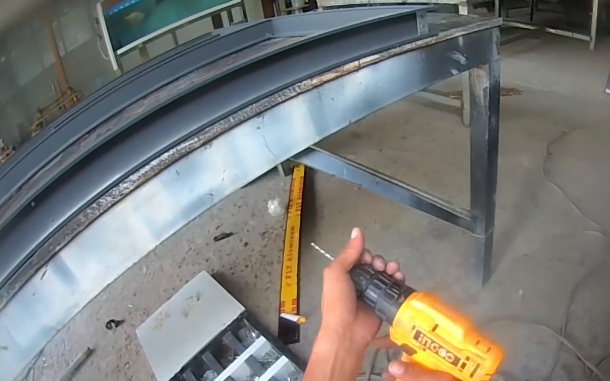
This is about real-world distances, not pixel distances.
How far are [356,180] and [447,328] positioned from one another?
0.320 meters

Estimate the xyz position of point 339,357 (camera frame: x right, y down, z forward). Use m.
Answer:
(0.029, 0.169, 0.349)

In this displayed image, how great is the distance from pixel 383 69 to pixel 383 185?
21.2 centimetres

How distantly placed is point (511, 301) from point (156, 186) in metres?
0.988

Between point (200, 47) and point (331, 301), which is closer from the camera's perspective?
point (331, 301)

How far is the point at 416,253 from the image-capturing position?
1244 mm

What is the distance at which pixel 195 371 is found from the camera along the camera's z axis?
3.309 ft

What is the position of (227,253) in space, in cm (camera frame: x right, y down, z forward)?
(-33.8, 25.1, 154.4)

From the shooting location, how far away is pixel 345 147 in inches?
78.81

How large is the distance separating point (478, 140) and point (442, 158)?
929 millimetres

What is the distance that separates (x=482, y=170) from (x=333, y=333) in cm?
61.8

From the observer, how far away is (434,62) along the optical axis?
22.52 inches

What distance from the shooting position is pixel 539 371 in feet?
2.329

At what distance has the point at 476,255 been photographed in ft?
3.128

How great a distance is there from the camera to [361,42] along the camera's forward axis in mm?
485

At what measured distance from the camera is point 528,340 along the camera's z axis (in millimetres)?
800

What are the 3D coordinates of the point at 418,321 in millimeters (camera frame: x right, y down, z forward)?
(107, 127, 331)

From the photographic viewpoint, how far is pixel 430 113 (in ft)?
7.102

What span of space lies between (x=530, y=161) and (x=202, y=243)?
1585mm
